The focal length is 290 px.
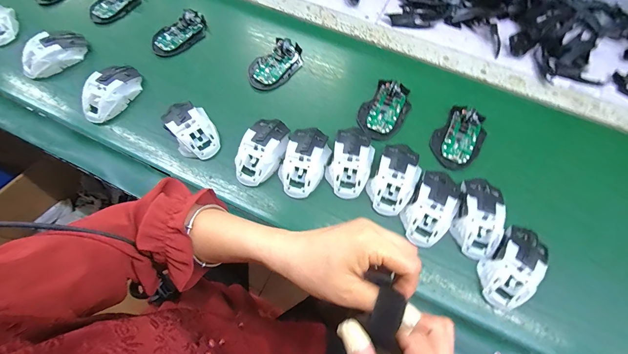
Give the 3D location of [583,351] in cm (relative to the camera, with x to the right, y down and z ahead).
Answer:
(34.6, 22.3, 37.1)

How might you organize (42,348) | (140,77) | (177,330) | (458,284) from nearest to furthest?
(42,348), (177,330), (458,284), (140,77)

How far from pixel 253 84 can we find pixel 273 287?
810mm

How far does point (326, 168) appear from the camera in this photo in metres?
0.45

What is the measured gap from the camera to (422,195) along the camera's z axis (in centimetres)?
40.7

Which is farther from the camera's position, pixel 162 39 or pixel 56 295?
pixel 162 39

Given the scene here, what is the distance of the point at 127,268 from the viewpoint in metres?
0.28

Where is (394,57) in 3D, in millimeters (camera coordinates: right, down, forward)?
(155, -229, 554)

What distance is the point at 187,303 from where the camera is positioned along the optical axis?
459mm

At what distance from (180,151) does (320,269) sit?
0.34m

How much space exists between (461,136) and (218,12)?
534 millimetres

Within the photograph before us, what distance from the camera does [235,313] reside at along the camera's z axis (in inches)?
18.60

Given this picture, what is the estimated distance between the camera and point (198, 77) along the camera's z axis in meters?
0.53

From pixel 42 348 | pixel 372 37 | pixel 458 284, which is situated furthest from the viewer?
pixel 372 37

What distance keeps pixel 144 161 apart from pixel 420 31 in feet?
1.84

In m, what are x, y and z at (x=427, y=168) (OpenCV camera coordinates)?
(0.174, -0.013, 0.444)

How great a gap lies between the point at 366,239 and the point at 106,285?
232 millimetres

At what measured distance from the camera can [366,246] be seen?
8.72 inches

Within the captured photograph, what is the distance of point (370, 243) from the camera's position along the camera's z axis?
222 millimetres

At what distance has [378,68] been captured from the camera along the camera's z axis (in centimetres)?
53.7

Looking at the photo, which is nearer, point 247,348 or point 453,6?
point 247,348

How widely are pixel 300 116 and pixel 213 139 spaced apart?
14.9 centimetres

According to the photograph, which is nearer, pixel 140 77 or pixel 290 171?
pixel 290 171
